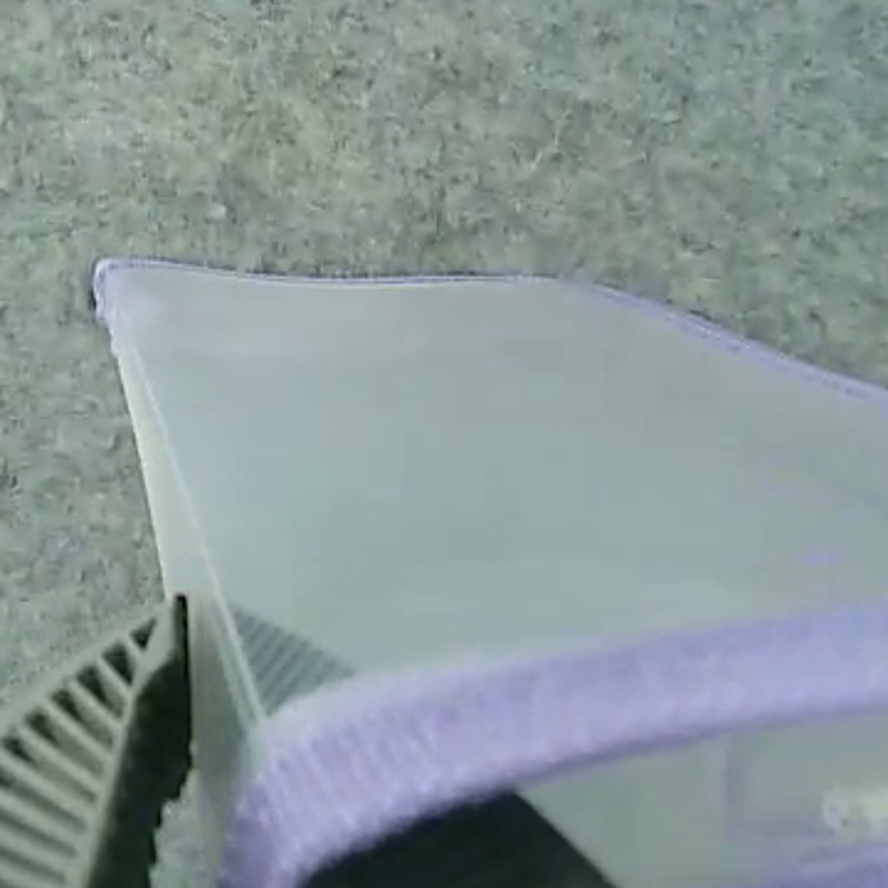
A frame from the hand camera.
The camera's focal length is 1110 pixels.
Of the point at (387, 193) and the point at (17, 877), the point at (17, 877) is higher.
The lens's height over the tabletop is 27 centimeters.
